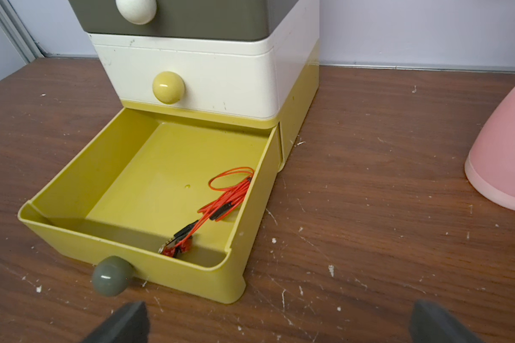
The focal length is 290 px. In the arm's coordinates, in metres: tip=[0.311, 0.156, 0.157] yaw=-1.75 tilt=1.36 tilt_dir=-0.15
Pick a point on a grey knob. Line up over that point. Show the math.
Grey knob: at (114, 272)
Spot straight below the gripper: below the picture
Offset right in the picture: about -0.136 m
Offset up in the picture: about 0.079 m
Picture right, in the arm's axes = (cos(yaw), sin(yaw)) = (cos(-1.75), sin(-1.75)) = (-0.178, -0.984)
Picture up, in the arm's axes = (-sin(yaw), cos(yaw)) = (0.984, -0.178)
Move = offset right * picture right + offset up * picture up = -0.136 * (-0.178, -0.984) + 0.079 * (0.984, -0.178) = (0.102, 0.120) m
Goal = tip + move = (0.311, 0.156) + (0.102, 0.120) = (0.413, 0.276) m
Length of the move = sqrt(0.102^2 + 0.120^2) = 0.157 m
Already lined up (within 0.02 m)? 0.157 >= 0.02, so no
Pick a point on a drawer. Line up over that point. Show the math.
Drawer: at (128, 192)
Spot straight below the gripper: below the picture
Offset right in the picture: about -0.181 m
Offset up in the picture: about 0.189 m
Picture right, in the arm's axes = (cos(yaw), sin(yaw)) = (cos(-1.75), sin(-1.75)) = (-0.178, -0.984)
Picture up, in the arm's axes = (-sin(yaw), cos(yaw)) = (0.984, -0.178)
Move = offset right * picture right + offset up * picture up = -0.181 * (-0.178, -0.984) + 0.189 * (0.984, -0.178) = (0.218, 0.144) m
Goal = tip + move = (0.311, 0.156) + (0.218, 0.144) = (0.529, 0.300) m
Length of the move = sqrt(0.218^2 + 0.144^2) = 0.261 m
Already lined up (within 0.02 m)? 0.261 >= 0.02, so no
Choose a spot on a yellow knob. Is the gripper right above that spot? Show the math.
Yellow knob: at (167, 83)
Spot straight below the gripper: below the picture
Offset right in the picture: about -0.098 m
Offset up in the picture: about 0.207 m
Picture right, in the arm's axes = (cos(yaw), sin(yaw)) = (cos(-1.75), sin(-1.75)) = (-0.178, -0.984)
Picture up, in the arm's axes = (-sin(yaw), cos(yaw)) = (0.984, -0.178)
Move = offset right * picture right + offset up * picture up = -0.098 * (-0.178, -0.984) + 0.207 * (0.984, -0.178) = (0.221, 0.060) m
Goal = tip + move = (0.311, 0.156) + (0.221, 0.060) = (0.532, 0.216) m
Length of the move = sqrt(0.221^2 + 0.060^2) = 0.229 m
Lined up (within 0.02 m)? 0.229 >= 0.02, so no
